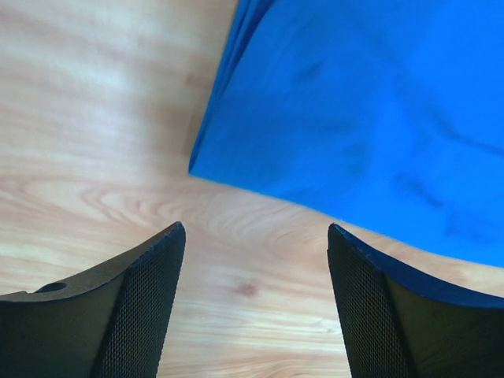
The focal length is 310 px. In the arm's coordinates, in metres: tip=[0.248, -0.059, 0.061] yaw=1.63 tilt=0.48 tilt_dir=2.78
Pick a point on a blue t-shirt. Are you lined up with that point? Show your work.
Blue t-shirt: at (362, 118)
Going straight down, the gripper lands at: (238, 189)
Error right in the picture: about 0.078 m
Error up in the picture: about 0.042 m
Picture right, in the arm's axes = (cos(yaw), sin(yaw)) = (cos(1.63), sin(1.63)) = (-0.059, 0.998)
Picture up, in the arm's axes = (-sin(yaw), cos(yaw)) = (-0.998, -0.059)
Move = error right * picture right + error up * picture up = 0.078 * (-0.059, 0.998) + 0.042 * (-0.998, -0.059) = (-0.047, 0.075) m
Goal = tip + move = (0.248, -0.059) + (-0.047, 0.075) = (0.201, 0.016) m
Length of the move = sqrt((-0.047)^2 + 0.075^2) = 0.089 m
Lined up (within 0.02 m)? 0.089 >= 0.02, so no
